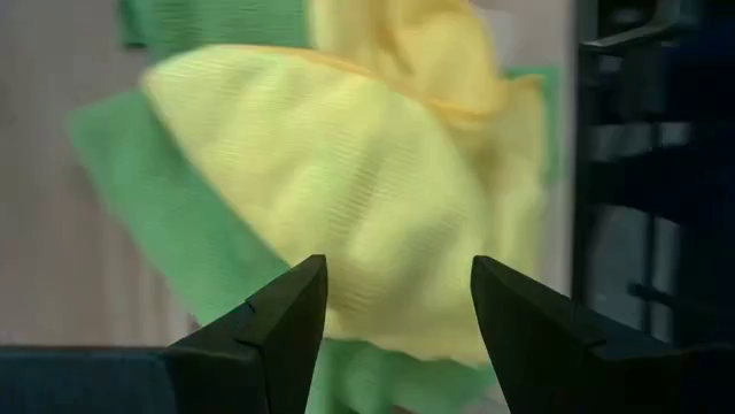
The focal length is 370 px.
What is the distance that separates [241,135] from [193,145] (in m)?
0.018

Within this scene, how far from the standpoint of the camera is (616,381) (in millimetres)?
54

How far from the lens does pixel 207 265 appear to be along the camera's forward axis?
0.485 ft

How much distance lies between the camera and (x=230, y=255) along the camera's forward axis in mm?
148

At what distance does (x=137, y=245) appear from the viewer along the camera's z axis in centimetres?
15.5

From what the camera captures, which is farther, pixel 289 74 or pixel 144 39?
pixel 144 39

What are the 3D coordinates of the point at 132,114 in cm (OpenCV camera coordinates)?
(-9.1, -3.7, 14.1)

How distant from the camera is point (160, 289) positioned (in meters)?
0.160

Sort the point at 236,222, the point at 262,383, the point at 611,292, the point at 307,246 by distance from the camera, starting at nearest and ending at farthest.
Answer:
the point at 262,383, the point at 307,246, the point at 236,222, the point at 611,292

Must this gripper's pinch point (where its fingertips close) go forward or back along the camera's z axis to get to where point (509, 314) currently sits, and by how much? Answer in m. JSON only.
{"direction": "back", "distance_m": 0.026}

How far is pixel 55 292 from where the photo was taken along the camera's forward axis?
0.146 meters

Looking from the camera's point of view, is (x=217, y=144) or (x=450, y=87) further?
(x=450, y=87)

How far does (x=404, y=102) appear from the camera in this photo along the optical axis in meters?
0.132

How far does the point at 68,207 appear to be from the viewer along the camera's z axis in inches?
5.71

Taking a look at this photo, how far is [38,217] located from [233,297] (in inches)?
3.15

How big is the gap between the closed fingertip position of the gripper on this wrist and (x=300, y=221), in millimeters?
39

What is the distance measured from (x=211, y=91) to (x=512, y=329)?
4.55 inches

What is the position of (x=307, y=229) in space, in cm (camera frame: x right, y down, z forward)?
(-2.1, 0.6, 12.3)

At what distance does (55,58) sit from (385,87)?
0.414 feet

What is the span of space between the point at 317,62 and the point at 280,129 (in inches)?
1.05

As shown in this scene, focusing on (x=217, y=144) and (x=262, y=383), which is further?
(x=217, y=144)

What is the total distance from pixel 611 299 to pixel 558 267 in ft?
0.173

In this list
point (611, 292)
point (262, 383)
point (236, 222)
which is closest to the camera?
point (262, 383)

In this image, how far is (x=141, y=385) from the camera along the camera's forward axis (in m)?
0.034

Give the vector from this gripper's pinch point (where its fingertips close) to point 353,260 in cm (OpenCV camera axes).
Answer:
(-1.6, -0.2, 1.5)

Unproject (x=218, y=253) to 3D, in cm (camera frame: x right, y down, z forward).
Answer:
(-6.0, 1.7, 14.8)

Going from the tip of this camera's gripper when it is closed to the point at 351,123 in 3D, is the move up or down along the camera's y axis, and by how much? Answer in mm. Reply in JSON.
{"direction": "up", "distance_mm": 48}
